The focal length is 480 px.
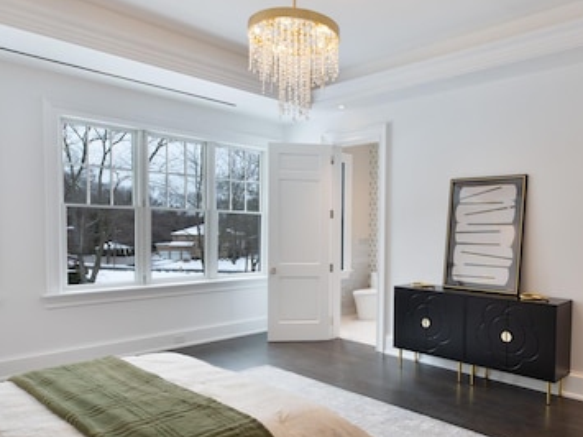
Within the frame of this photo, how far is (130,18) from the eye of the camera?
13.6ft

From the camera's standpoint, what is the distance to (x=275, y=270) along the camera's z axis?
18.7ft

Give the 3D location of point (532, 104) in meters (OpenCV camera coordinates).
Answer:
(2.06, -0.97, 3.89)

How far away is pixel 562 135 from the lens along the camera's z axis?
145 inches

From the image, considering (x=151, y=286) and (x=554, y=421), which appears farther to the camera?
(x=151, y=286)

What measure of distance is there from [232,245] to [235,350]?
1406 millimetres

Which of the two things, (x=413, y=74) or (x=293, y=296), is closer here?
(x=413, y=74)

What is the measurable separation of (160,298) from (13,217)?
1528 mm

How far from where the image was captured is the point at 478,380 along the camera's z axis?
3.99 m

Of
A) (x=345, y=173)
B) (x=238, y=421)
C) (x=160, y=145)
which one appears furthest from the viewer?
(x=345, y=173)

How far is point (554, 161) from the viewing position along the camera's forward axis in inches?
147

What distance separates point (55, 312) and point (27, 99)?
1882mm

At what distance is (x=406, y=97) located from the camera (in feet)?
15.8

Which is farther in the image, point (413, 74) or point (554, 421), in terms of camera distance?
point (413, 74)

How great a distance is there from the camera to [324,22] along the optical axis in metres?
2.76

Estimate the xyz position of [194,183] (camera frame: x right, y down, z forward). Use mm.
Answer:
(-1063, -386, 5798)

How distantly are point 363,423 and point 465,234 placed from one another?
2.03 meters

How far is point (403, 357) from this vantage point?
15.6ft

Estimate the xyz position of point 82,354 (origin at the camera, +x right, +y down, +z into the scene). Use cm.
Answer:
(-193, 130, 483)

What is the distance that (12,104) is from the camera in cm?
455

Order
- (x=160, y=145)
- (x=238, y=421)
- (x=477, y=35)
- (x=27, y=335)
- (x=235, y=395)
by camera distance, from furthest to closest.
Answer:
(x=160, y=145), (x=27, y=335), (x=477, y=35), (x=235, y=395), (x=238, y=421)

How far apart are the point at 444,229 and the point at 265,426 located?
3.21 metres

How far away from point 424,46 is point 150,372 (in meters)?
3.45
